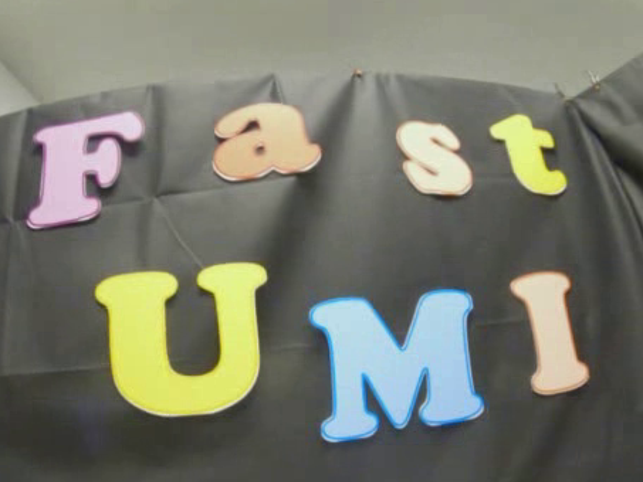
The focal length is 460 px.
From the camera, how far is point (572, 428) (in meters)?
0.87

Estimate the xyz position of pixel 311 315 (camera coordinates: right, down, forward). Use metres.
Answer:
(-0.019, 0.171, 0.909)

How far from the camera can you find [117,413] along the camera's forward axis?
0.73m

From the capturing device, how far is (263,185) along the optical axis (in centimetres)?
104.1

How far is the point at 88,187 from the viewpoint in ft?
3.23

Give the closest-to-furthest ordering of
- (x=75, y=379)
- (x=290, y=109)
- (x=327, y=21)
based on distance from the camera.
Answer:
1. (x=75, y=379)
2. (x=290, y=109)
3. (x=327, y=21)

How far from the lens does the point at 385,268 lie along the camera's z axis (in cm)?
99.1

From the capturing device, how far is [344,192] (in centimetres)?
106.4

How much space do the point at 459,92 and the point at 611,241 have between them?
0.65 m

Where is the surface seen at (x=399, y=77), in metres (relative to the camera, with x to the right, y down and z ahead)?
(0.252, -0.577, 1.299)

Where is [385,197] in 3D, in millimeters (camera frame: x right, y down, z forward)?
(152, -121, 1075)

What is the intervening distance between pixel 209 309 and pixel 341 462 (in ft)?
1.45

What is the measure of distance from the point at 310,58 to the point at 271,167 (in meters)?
1.65

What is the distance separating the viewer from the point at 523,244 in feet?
3.58

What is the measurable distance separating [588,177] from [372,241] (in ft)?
2.61

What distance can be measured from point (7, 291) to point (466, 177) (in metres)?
1.14

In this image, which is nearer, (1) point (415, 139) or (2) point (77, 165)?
(2) point (77, 165)

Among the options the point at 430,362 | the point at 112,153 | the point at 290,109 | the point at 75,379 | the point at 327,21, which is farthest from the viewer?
the point at 327,21

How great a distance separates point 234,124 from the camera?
3.678 feet

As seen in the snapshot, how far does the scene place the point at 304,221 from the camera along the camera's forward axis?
1.01 m

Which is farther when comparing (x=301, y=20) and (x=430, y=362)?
(x=301, y=20)

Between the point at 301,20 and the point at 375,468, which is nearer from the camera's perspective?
the point at 375,468

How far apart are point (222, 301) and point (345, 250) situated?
0.976 feet
